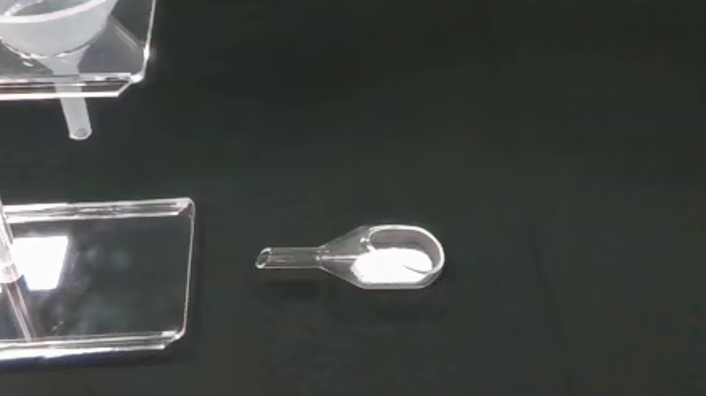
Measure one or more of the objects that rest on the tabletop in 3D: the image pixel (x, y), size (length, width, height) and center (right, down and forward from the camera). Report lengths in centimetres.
1. clear glass weighing scoop: [382, 256], [10.4, 3.0, 1.5], [-0.1, 3.4, 57.2] cm

